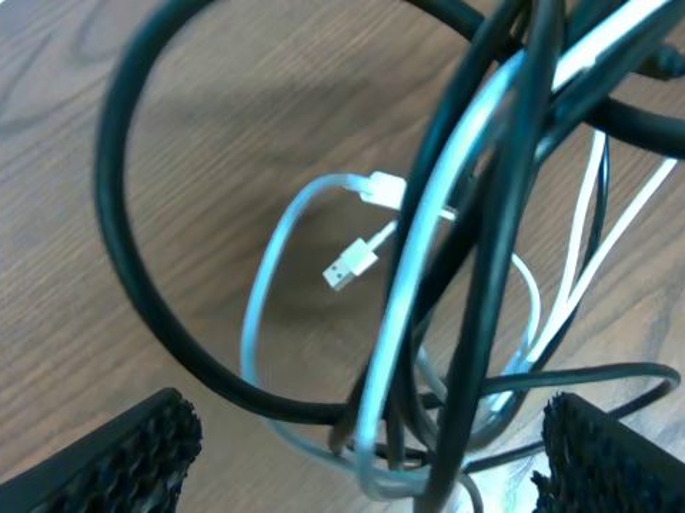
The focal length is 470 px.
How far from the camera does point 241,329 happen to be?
29.8 centimetres

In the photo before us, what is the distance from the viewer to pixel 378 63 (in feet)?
1.08

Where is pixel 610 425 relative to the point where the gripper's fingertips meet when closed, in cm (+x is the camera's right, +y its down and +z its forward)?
(3.8, -0.6, -2.3)

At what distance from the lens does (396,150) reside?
31.1 cm

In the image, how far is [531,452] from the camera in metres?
0.25

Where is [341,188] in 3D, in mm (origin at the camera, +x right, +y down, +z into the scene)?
(0, -45, 310)

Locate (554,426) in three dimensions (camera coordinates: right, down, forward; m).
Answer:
(0.043, 0.034, 0.090)

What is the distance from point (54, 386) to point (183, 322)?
94 millimetres

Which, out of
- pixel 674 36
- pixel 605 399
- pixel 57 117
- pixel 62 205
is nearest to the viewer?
pixel 605 399

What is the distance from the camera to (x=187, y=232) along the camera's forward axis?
1.061ft

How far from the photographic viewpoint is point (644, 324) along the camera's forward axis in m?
0.25

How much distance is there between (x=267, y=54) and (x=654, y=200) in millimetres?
284

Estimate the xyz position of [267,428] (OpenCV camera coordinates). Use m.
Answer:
(-0.044, 0.103, 0.280)

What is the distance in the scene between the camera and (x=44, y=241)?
13.50 inches

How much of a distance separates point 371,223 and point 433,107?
0.09 metres

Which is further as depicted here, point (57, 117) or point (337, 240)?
point (57, 117)

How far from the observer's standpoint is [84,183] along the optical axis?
350mm

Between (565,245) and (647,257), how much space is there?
47mm

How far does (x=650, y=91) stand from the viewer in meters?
0.29

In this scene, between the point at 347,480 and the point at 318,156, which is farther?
the point at 318,156

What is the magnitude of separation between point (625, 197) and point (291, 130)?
0.732ft

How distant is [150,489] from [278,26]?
35.0 cm

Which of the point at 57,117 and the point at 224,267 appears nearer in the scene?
the point at 224,267

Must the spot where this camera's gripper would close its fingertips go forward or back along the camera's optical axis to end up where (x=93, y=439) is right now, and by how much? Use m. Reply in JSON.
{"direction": "back", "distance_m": 0.022}

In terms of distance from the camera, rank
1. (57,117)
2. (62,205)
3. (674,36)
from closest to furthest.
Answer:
(674,36) < (62,205) < (57,117)

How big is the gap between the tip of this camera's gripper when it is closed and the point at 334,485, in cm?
19.5

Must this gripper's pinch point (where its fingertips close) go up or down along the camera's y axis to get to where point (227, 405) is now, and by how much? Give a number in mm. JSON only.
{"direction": "down", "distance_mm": 57}
